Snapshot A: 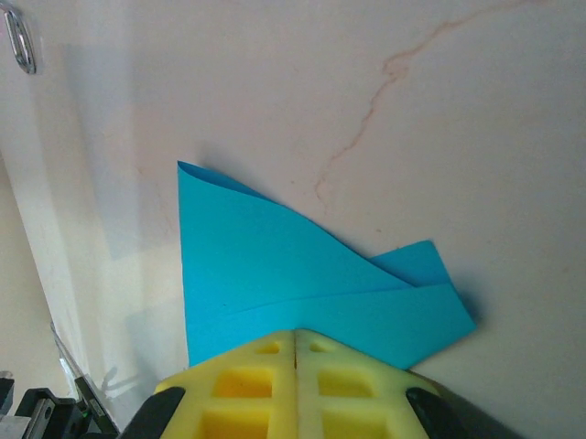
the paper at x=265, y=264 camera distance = 3.7 in
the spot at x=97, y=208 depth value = 8.4 in
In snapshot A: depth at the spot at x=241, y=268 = 4.0 in
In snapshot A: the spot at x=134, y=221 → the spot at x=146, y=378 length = 4.5 in
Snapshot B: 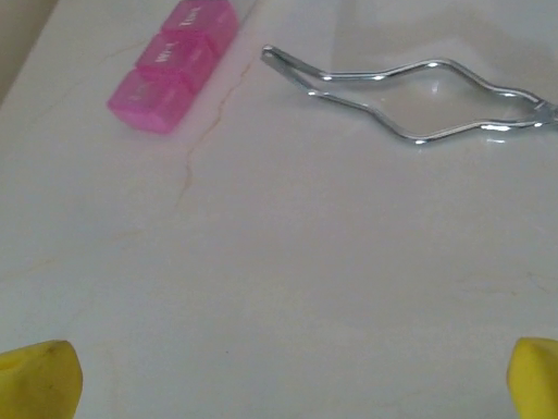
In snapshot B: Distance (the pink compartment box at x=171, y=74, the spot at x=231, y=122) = 1.8 in
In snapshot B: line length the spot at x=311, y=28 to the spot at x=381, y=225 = 5.3 in
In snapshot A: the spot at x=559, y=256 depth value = 1.8 in
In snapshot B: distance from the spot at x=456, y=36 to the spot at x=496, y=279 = 4.8 in
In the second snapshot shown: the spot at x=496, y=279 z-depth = 5.7 in
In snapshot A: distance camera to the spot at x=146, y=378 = 8.9 in
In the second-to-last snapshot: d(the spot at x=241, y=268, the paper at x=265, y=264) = 0.4 in
